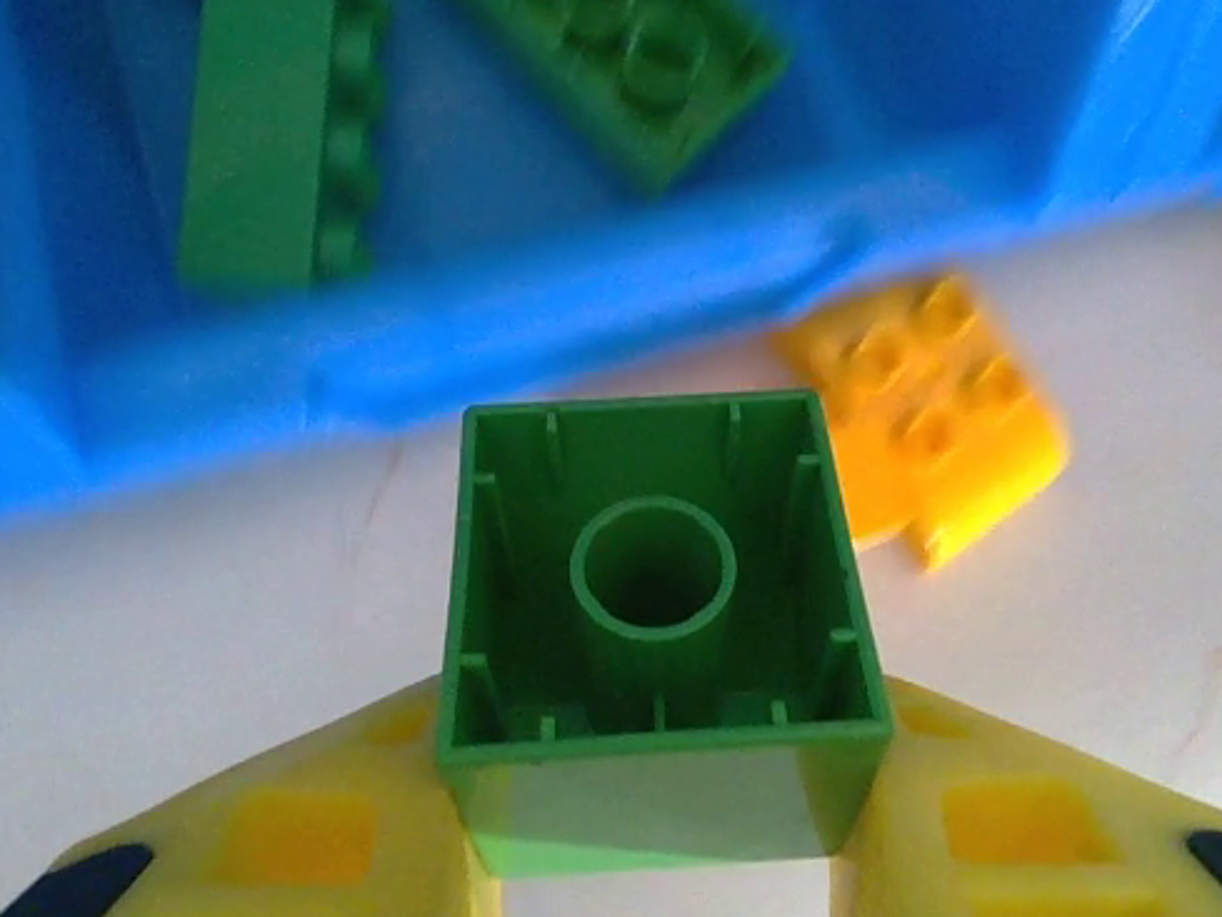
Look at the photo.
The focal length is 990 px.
Input: A hand sweeping in sideways from the right side of the frame would come level with which one first, the yellow-orange lego at column 945, row 441 or the green lego at column 663, row 683?
Output: The yellow-orange lego
Input: With pixel columns counted from the left edge, is the centre column minus the yellow-orange lego at column 945, row 441's column negative or positive?
Output: Negative
